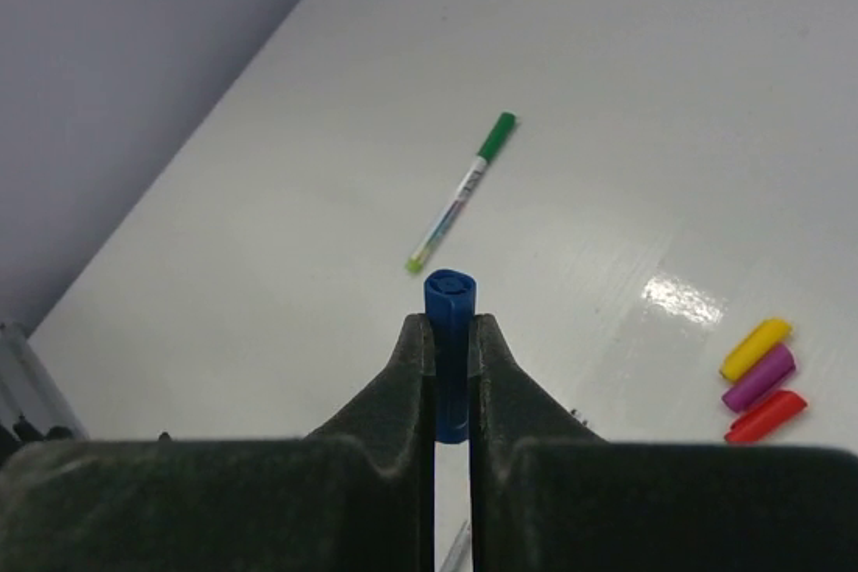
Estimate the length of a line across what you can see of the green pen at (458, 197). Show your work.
Physical size ≈ 14.2 cm
Endpoints: (411, 271), (512, 114)
Apparent size = √((512 − 411)² + (271 − 114)²) = 187 px
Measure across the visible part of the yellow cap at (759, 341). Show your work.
Physical size ≈ 4.2 cm
Endpoints: (722, 376), (783, 321)
Apparent size = √((783 − 722)² + (376 − 321)²) = 82 px
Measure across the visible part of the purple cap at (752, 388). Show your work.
Physical size ≈ 4.2 cm
Endpoints: (731, 409), (790, 352)
Apparent size = √((790 − 731)² + (409 − 352)²) = 82 px
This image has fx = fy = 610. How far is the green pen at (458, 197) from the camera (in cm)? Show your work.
Distance from the camera = focal length × physical size / apparent size = 610 × 14.2 / 187 = 46.3 cm
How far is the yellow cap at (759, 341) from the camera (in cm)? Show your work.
Distance from the camera = focal length × physical size / apparent size = 610 × 4.2 / 82 = 31.2 cm
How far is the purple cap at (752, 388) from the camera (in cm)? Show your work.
Distance from the camera = focal length × physical size / apparent size = 610 × 4.2 / 82 = 31.2 cm
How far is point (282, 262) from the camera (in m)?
0.52
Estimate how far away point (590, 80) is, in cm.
45.9
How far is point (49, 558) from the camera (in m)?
0.03
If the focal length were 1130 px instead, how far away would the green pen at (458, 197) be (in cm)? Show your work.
Distance from the camera = focal length × physical size / apparent size = 1130 × 14.2 / 187 = 85.8 cm
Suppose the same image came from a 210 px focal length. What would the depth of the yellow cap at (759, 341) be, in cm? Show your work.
Distance from the camera = focal length × physical size / apparent size = 210 × 4.2 / 82 = 10.8 cm
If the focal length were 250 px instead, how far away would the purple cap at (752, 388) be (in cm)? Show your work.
Distance from the camera = focal length × physical size / apparent size = 250 × 4.2 / 82 = 12.8 cm
